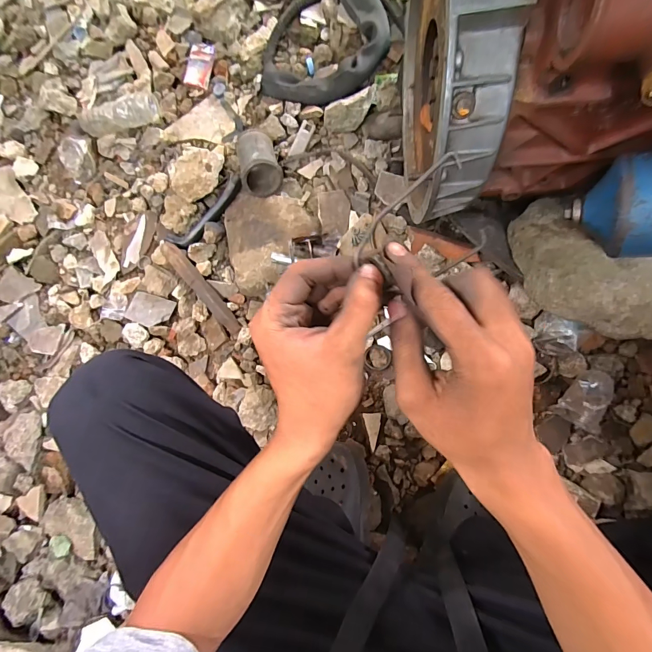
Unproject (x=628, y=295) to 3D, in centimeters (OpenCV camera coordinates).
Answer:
(36.3, -3.7, 43.4)

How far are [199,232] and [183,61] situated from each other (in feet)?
1.308

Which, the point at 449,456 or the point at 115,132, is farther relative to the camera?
the point at 115,132

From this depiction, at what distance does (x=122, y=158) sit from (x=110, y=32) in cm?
28.2

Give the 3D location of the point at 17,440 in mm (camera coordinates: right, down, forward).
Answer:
(-618, 230, 726)

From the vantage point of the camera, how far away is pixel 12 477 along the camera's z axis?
718 millimetres

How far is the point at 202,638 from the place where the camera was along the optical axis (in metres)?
0.273

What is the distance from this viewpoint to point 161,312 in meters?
0.749

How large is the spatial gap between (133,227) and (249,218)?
0.268 metres

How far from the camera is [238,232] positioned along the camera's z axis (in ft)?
2.449

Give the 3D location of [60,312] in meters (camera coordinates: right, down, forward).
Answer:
(-0.565, -0.028, 0.769)

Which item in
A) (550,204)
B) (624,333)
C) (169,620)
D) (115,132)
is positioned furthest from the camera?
(115,132)

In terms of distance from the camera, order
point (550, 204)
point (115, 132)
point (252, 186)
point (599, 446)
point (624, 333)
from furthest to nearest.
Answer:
1. point (115, 132)
2. point (252, 186)
3. point (599, 446)
4. point (550, 204)
5. point (624, 333)

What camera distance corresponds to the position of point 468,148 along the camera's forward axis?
38.4cm

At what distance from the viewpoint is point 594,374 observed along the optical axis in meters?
0.589

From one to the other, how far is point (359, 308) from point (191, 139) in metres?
0.783

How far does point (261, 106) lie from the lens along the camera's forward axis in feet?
2.536

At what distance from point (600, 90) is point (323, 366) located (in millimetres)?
388

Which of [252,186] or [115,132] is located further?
[115,132]

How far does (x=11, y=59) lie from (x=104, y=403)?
1032mm

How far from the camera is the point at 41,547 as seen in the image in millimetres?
696

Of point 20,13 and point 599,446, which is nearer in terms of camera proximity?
point 599,446

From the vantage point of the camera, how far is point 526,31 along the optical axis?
1.114 feet
